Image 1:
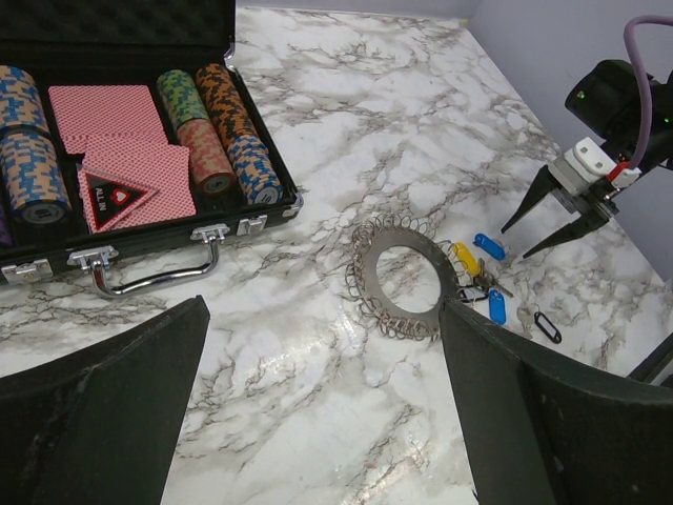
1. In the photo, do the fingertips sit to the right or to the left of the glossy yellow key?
Left.
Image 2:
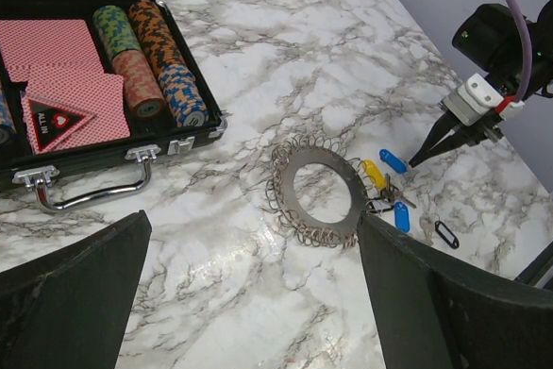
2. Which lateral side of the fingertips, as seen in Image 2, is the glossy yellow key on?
Right.
